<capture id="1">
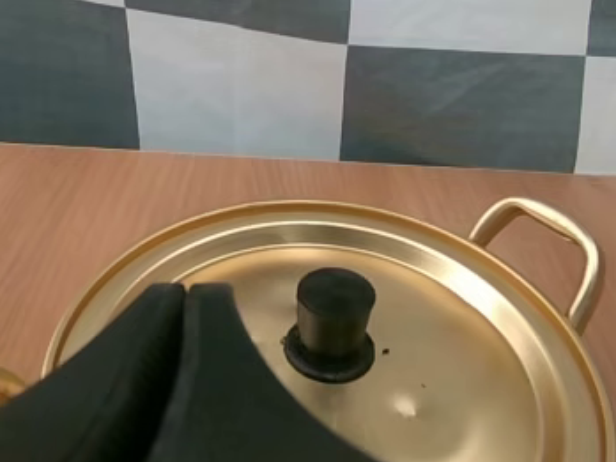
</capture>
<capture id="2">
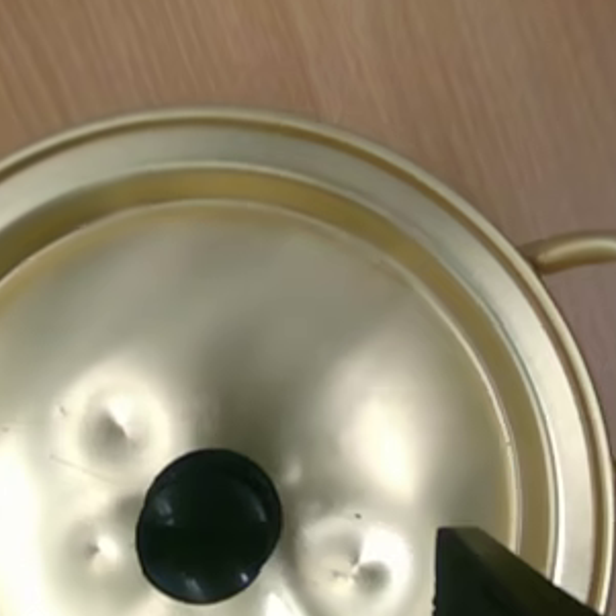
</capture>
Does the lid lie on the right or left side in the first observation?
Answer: right
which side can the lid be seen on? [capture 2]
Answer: left
